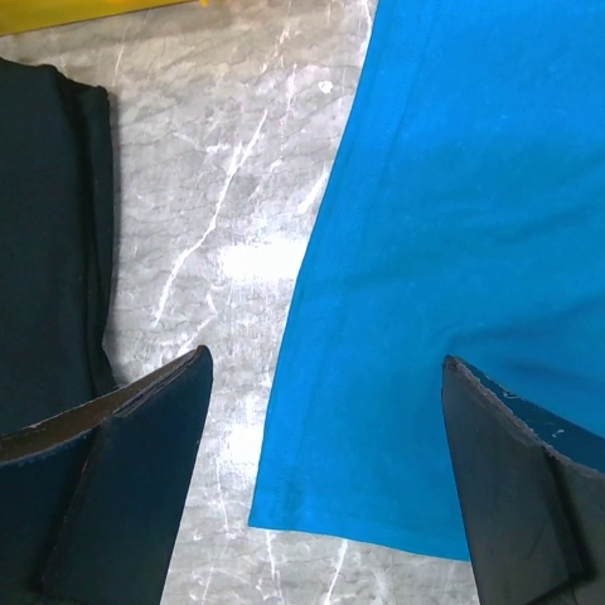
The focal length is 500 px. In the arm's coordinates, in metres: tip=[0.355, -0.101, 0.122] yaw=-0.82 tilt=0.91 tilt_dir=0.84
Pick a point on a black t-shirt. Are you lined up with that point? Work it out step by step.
Black t-shirt: pixel (13, 227)
Where the gripper would land if it went straight down: (358, 345)
Error right in the picture ≈ -0.181 m
Error up in the picture ≈ 0.060 m
Picture right, in the arm's axes = (cos(yaw), sin(yaw)) = (cos(-0.82), sin(-0.82)) = (0.682, -0.731)
Picture up, in the arm's axes = (-sin(yaw), cos(yaw)) = (0.731, 0.682)
Move = error right · picture right + error up · picture up = -0.181 · (0.682, -0.731) + 0.060 · (0.731, 0.682) = (-0.080, 0.173) m
Goal = tip + move = (0.355, -0.101) + (-0.080, 0.173) = (0.275, 0.072) m
Length of the move = √((-0.080)² + 0.173²) = 0.191 m
Lined up (within 0.02 m)? 0.191 ≥ 0.02, so no
